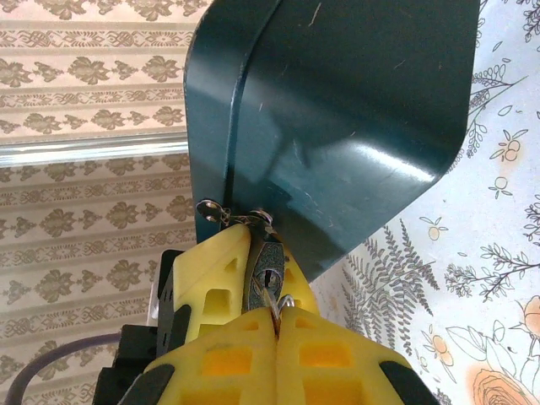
<question>Determine whether the spot at pixel (187, 333) or the spot at pixel (70, 133) is closer to the camera.</question>
<answer>The spot at pixel (187, 333) is closer to the camera.</answer>
<question>Depth of the spot at pixel (80, 82) from the viewer, in cm?</question>
<answer>It's about 65.2 cm away.</answer>
<question>How much farther from the viewer is the spot at pixel (67, 337) than the spot at pixel (506, 190), in cm?</question>
<answer>That's about 50.1 cm.</answer>
<question>From this vantage point, how far off is the spot at pixel (121, 142), in cm?</question>
<answer>Maybe 81.3 cm.</answer>
<question>Give me the depth of the spot at pixel (266, 48). Give it in cm.</question>
<answer>Its depth is about 8.4 cm.</answer>
